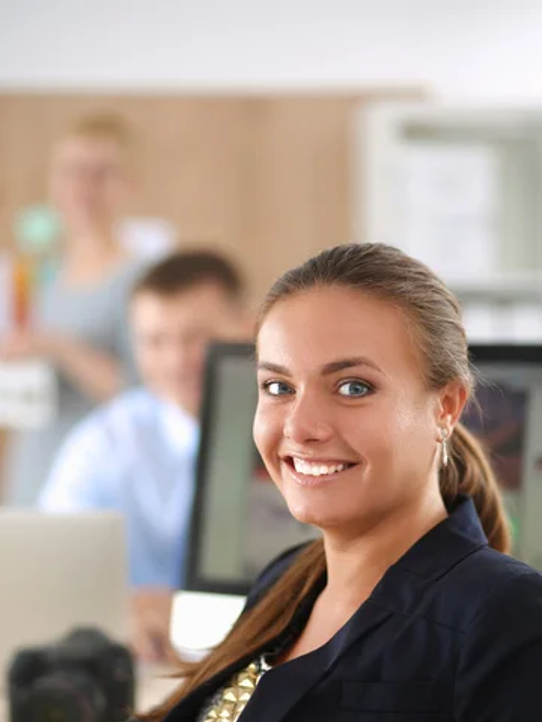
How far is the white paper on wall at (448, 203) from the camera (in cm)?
473.0
